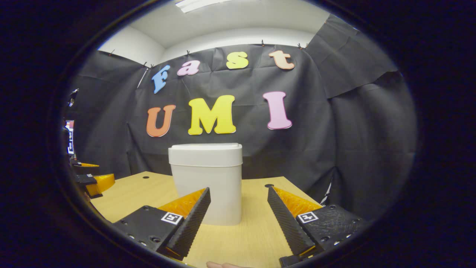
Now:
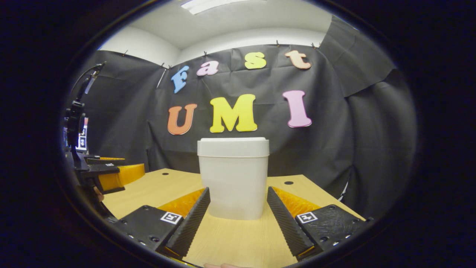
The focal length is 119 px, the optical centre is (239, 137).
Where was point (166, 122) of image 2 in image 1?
[145, 124]
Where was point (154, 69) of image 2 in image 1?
[136, 68]
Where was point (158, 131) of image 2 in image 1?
[138, 133]
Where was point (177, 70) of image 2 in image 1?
[158, 69]
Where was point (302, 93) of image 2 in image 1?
[283, 94]
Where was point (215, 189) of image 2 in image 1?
hidden
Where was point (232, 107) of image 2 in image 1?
[210, 108]
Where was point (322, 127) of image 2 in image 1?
[303, 129]
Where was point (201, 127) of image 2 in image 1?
[179, 129]
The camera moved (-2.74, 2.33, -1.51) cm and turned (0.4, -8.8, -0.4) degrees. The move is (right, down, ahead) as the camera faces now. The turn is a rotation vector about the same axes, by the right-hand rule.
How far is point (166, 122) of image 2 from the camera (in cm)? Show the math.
Same point in image 1: (145, 124)
Lens distortion: too large to triangulate
Depth ~ 96.1 cm
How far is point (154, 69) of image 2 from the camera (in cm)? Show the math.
Same point in image 1: (136, 68)
Lens distortion: too large to triangulate
Depth ~ 79.3 cm
